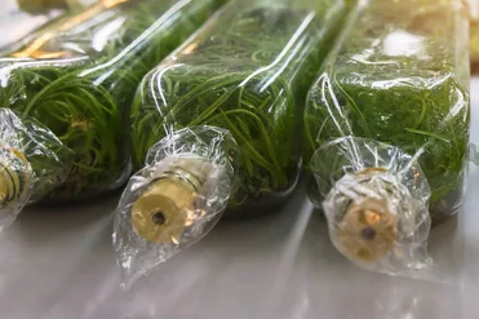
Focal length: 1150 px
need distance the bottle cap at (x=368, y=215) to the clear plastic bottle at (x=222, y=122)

3.6 in.

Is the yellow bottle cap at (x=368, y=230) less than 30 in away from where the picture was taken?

Yep.

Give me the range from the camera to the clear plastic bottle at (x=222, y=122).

20.9 in.

